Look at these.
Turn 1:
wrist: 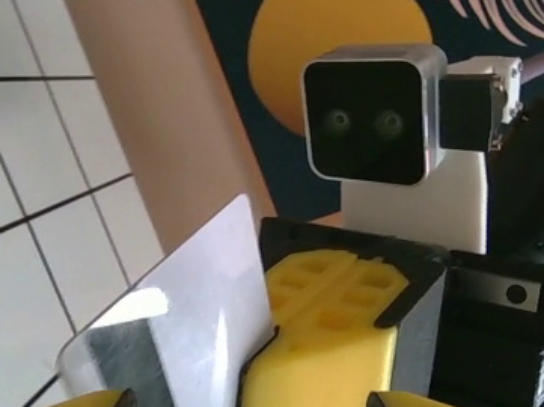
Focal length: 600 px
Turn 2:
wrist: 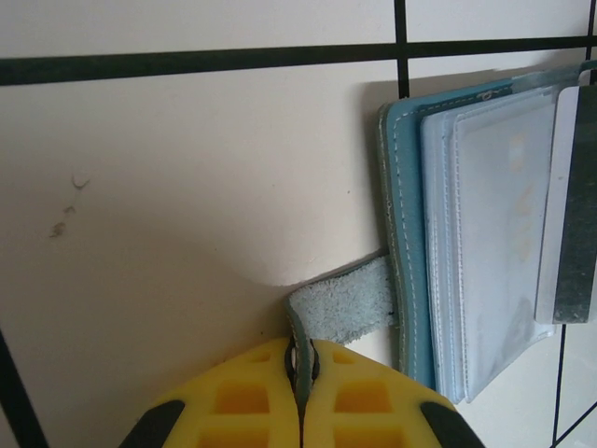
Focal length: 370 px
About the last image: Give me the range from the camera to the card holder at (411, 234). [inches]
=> 3.8 inches
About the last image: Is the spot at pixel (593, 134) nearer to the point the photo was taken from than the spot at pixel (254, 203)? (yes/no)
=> no
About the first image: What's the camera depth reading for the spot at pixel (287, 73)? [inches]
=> 24.2 inches
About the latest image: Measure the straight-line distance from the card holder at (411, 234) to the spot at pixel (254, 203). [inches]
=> 1.7 inches
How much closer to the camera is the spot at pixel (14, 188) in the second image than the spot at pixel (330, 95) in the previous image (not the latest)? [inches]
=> 5.0 inches
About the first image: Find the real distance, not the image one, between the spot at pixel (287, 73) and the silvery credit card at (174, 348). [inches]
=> 20.8 inches
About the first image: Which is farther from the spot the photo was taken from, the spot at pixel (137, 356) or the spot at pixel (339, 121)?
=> the spot at pixel (339, 121)
